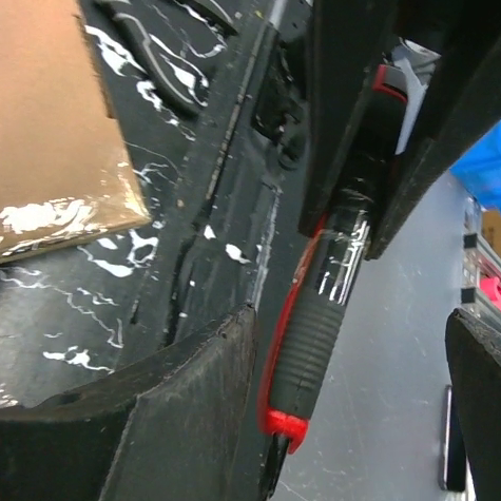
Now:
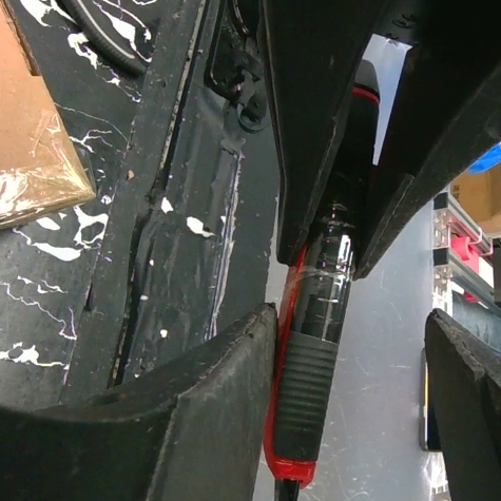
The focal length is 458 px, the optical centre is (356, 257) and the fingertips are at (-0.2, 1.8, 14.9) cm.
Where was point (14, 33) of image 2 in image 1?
[97, 83]
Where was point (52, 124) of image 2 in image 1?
[120, 159]
